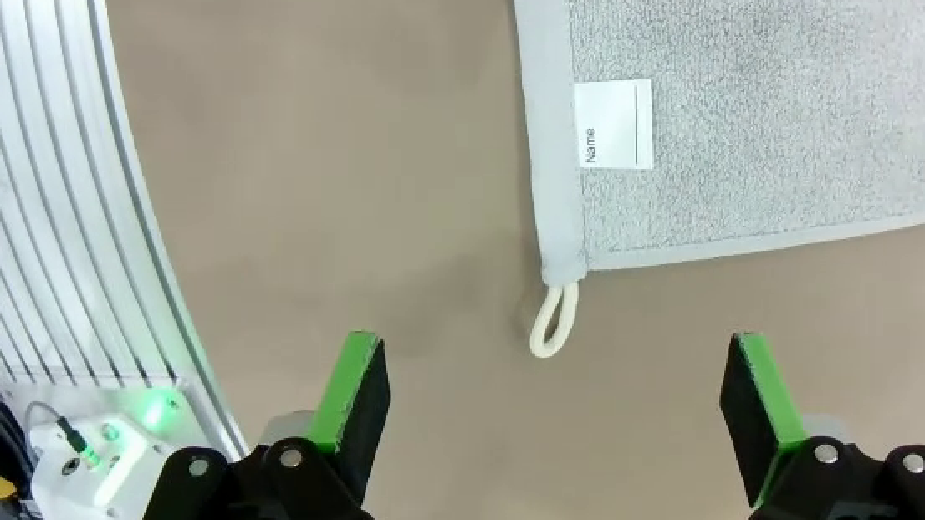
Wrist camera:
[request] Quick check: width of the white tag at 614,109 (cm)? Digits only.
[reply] 2.7
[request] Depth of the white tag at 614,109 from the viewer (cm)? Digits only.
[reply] 20.7
